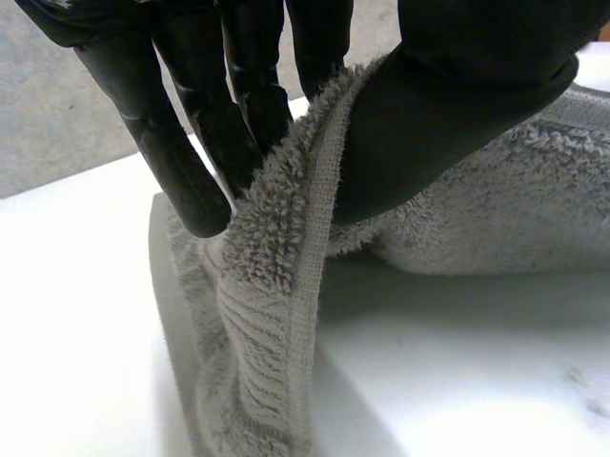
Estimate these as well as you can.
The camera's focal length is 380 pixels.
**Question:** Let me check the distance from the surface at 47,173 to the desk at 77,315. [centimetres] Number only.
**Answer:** 43.1

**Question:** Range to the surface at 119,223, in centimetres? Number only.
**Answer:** 41.4

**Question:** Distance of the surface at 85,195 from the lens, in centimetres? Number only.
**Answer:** 52.1

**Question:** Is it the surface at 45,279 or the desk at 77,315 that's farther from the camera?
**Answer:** surface at 45,279

